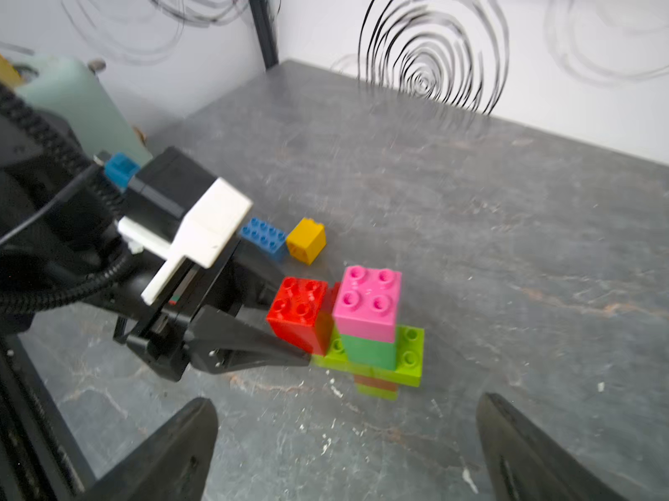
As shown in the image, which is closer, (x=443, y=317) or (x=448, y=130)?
(x=443, y=317)

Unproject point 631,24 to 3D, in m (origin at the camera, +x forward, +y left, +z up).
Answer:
(0.353, -0.395, 0.280)

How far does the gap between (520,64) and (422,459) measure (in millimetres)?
558

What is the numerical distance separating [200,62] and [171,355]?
68.4cm

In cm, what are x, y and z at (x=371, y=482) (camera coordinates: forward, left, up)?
(22.9, -3.1, -17.7)

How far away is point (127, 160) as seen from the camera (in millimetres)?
137

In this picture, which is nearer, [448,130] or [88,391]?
[88,391]

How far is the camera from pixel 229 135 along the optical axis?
0.552 meters

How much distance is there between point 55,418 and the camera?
11.15 inches

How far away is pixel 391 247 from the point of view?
1.191 ft

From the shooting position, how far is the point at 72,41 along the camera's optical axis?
49.1 centimetres

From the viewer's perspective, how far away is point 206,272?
0.637ft

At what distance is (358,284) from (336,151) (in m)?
0.383

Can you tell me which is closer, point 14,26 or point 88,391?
point 88,391

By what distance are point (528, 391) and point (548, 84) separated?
1.496ft

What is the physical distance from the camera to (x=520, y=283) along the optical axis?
31.6cm

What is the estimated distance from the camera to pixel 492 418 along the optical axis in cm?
8.6
